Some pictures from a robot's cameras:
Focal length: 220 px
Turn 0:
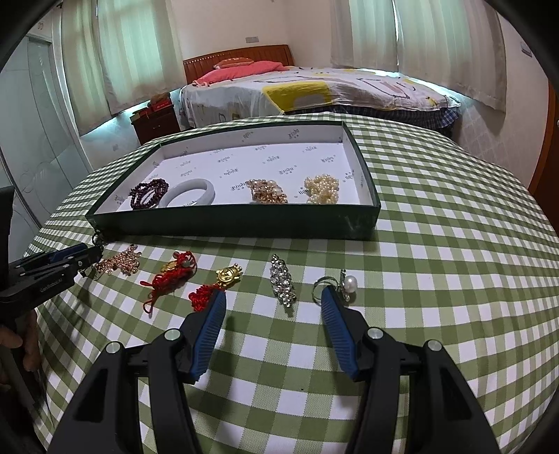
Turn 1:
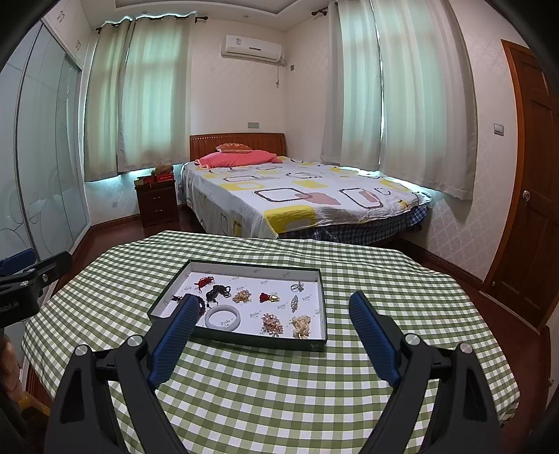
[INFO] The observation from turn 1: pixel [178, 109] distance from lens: 2.008 meters
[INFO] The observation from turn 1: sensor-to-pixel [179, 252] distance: 0.631 meters
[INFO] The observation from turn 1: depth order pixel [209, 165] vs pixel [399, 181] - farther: Pixel [209, 165]
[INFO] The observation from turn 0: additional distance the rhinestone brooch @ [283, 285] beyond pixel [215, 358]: 0.027 meters
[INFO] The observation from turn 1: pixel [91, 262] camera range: 1.447 meters
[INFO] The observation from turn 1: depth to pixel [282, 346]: 0.325 meters
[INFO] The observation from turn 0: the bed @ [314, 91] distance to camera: 0.515 meters
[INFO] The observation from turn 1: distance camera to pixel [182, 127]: 2.124 meters
